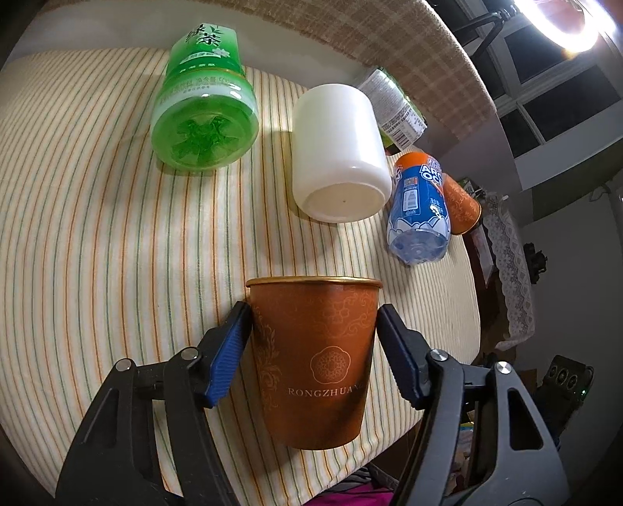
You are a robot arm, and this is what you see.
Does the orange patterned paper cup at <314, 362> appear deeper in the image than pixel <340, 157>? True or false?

false

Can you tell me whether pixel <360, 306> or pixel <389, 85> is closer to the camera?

pixel <360, 306>

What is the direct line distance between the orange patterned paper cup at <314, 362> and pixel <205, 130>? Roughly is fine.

128 mm

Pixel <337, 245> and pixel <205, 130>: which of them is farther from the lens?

pixel <337, 245>

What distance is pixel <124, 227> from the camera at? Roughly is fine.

107 mm

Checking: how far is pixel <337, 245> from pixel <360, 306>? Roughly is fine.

107 mm

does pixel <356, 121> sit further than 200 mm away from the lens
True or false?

false

